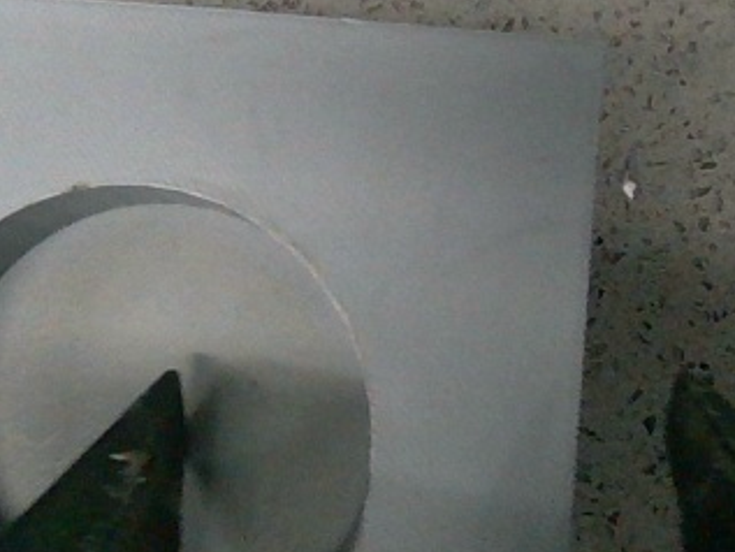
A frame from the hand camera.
**Question:** Which has the larger distance to the camera, the point at column 666, row 56 or the point at column 550, row 358? Reply in plain English.
**Answer:** It's the point at column 666, row 56.

**Question:** Give me the range from the camera to the round-recess gray cube at column 469, row 156. Answer in millimetres. Reply in plain English.
**Answer:** Close to 92 mm.

**Question:** Give the depth of the point at column 733, row 311 relative to the camera. Answer in millimetres. Reply in plain English.
**Answer:** It's roughly 171 mm from the lens.

